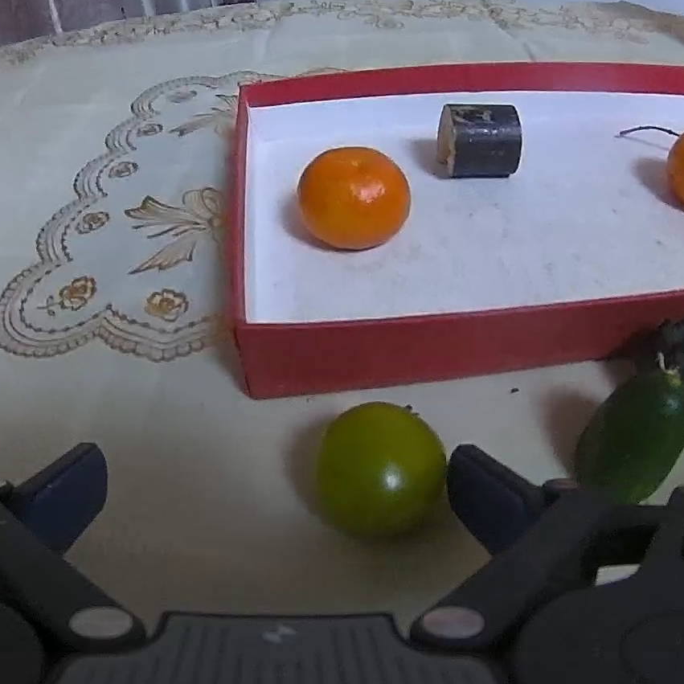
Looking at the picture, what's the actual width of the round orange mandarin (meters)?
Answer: 0.045 m
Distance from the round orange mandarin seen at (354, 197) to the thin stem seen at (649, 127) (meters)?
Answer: 0.213 m
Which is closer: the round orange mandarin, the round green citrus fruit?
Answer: the round green citrus fruit
